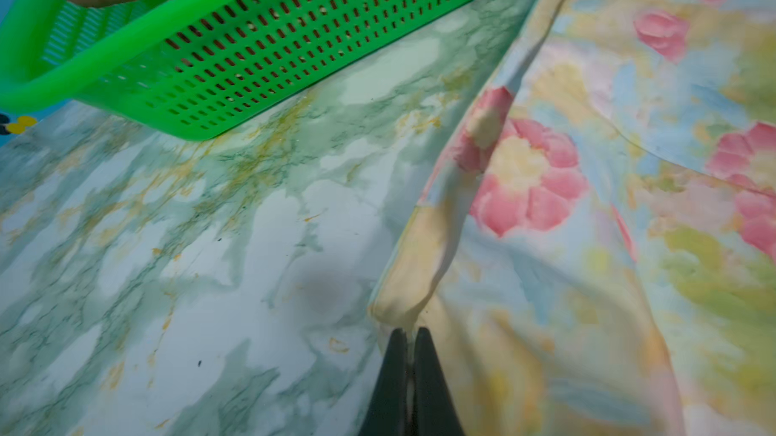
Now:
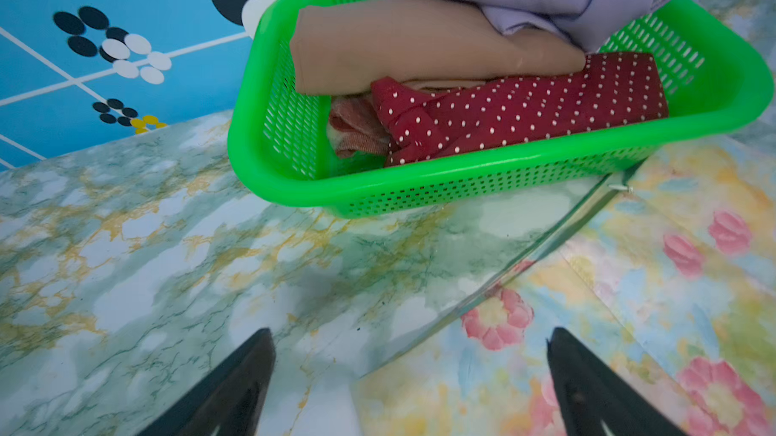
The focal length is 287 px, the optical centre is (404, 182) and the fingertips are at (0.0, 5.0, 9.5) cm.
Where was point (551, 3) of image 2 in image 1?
out of view
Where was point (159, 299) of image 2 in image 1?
[36, 276]
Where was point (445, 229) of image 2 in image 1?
[307, 117]
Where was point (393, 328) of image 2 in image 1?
[254, 227]
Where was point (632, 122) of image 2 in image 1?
out of view
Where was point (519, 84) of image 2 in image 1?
out of view
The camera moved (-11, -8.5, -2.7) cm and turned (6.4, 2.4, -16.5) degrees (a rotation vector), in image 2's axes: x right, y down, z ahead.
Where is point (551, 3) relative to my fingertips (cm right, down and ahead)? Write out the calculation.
In image 1: out of view, so can't triangulate
Estimated depth: about 23.2 cm
Right of the camera: about 11.8 cm
Down from the camera: about -13.6 cm
From the fingertips = (right, down, depth) - fingertips = (11.8, -13.6, 23.2) - (0.0, 5.0, 9.5) = (11.8, -18.6, 13.7) cm
Is that point where the fingertips would close? no
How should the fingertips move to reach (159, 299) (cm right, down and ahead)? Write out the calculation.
In image 1: (36, 276)
Lens distortion: small
Without the rotation = (36, 276) rotated by (-6.4, -2.4, 16.5) degrees = (-25, 197)
Shift in x = -25 - 159 = -184 px
Pixels from centre = -25 - 404 = -429 px
Depth = (focal length * move right - pixels from centre * move ahead) / shift = (287 * (-11) - (-429) * (-2.7)) / (-184) = (-3157 - 1158.3) / (-184) = -4315.3 / (-184) = 23.5 cm
Right of the camera: about -20.2 cm
Down from the camera: about 9.1 cm
From the fingertips = (right, down, depth) - fingertips = (-20.2, 9.1, 23.5) - (0.0, 5.0, 9.5) = (-20.2, 4.1, 14.0) cm
Is that point where the fingertips would close? no
